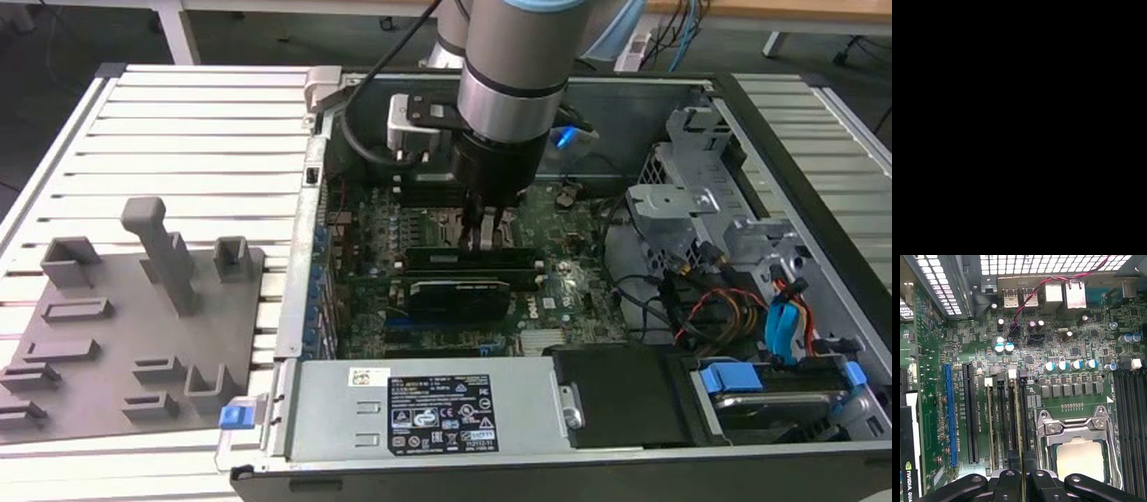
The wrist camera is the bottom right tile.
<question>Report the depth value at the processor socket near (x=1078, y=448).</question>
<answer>19 cm.</answer>
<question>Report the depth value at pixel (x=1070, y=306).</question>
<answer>18 cm.</answer>
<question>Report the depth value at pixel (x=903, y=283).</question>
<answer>12 cm.</answer>
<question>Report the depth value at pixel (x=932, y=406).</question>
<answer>13 cm.</answer>
